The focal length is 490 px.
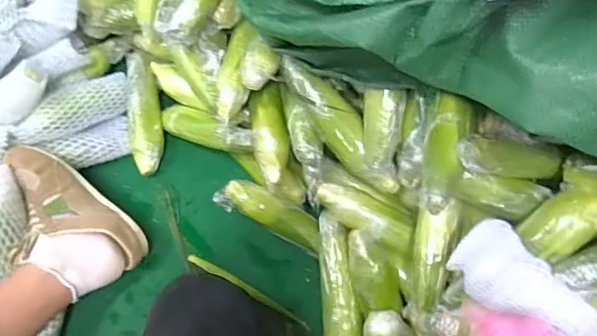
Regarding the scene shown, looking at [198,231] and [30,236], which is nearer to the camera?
[30,236]

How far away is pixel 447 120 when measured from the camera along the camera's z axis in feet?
1.78

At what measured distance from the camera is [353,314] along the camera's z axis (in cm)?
67.1

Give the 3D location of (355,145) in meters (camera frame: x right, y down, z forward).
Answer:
(0.074, -0.029, 0.652)

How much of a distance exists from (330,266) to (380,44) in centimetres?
33.5

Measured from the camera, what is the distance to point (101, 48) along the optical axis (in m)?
0.84

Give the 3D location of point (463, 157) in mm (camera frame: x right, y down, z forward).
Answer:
(166, -10, 510)

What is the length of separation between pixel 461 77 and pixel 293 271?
0.39 meters

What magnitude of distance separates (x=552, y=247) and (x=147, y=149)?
57.6 centimetres

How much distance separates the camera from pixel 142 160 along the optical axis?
2.552ft

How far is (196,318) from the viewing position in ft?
1.84

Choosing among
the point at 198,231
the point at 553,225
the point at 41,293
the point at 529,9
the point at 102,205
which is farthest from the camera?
the point at 198,231

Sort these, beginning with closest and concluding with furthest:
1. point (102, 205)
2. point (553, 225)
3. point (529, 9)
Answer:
point (529, 9), point (553, 225), point (102, 205)

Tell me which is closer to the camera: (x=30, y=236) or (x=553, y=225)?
(x=553, y=225)

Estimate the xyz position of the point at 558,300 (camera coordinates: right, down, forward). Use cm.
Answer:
(26.4, 13.5, 51.6)

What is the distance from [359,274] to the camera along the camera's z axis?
2.093ft

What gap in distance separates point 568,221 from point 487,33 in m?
0.21

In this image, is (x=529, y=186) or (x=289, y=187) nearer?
(x=529, y=186)

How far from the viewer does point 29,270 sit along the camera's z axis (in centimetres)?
63.1

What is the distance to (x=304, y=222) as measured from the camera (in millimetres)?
751

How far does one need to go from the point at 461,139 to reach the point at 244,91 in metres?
0.31

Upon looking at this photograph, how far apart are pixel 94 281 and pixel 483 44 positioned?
574 millimetres

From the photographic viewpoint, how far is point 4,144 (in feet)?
2.30
